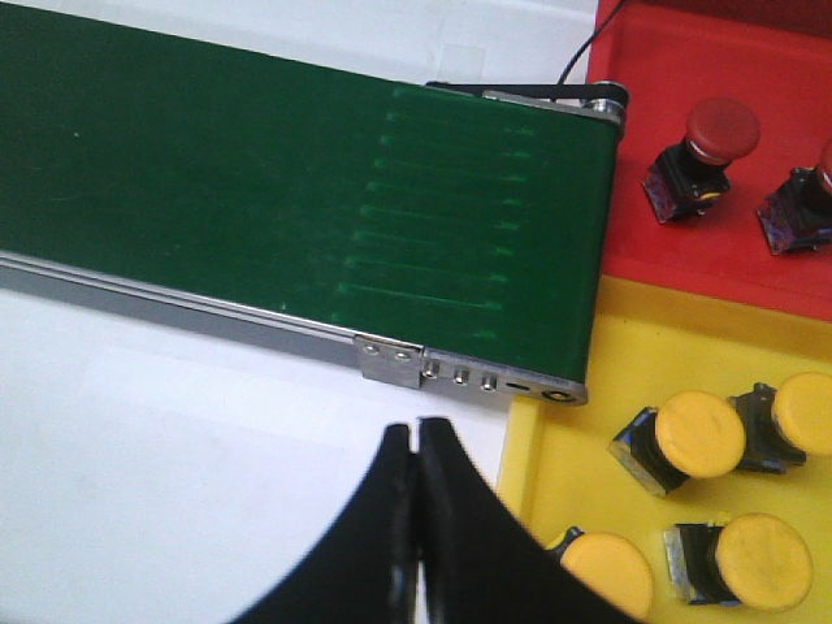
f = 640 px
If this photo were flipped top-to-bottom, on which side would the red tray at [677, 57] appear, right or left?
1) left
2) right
2)
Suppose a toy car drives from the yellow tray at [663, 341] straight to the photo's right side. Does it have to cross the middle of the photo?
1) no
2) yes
1)
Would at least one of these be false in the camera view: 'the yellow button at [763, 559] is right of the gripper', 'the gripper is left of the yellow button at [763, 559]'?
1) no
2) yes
1)
